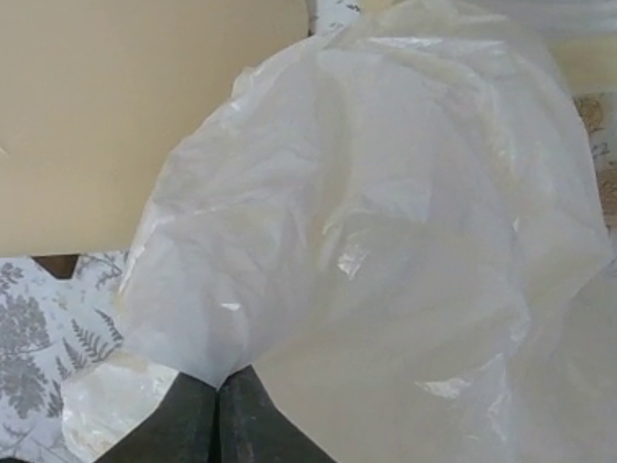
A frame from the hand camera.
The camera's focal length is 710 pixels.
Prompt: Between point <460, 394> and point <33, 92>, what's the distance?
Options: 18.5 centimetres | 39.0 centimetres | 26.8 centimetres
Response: 18.5 centimetres

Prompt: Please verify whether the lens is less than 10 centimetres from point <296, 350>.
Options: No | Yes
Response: No

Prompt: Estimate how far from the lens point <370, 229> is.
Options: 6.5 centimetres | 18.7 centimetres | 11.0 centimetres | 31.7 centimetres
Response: 18.7 centimetres

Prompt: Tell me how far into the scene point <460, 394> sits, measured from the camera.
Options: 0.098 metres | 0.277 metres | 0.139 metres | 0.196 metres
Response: 0.196 metres

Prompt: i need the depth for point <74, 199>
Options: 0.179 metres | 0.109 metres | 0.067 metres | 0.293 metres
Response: 0.293 metres

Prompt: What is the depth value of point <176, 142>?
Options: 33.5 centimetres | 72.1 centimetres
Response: 33.5 centimetres

